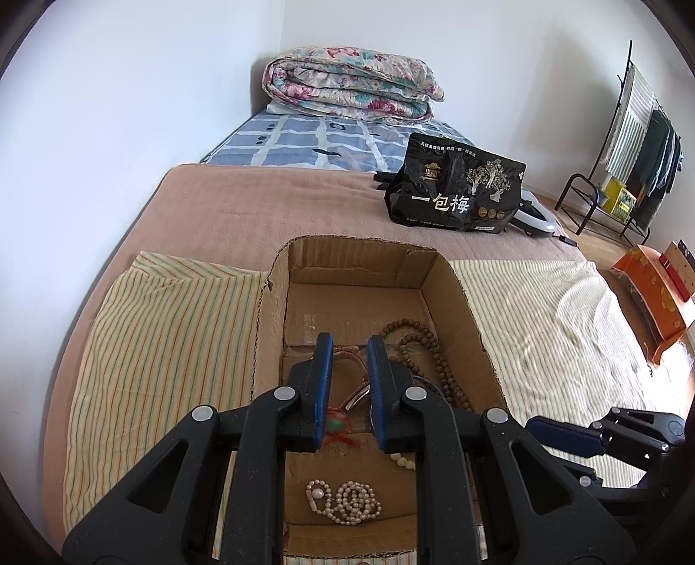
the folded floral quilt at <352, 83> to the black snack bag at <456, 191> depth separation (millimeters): 473
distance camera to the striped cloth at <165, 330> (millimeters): 216
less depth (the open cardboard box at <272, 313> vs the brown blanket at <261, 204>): open cardboard box
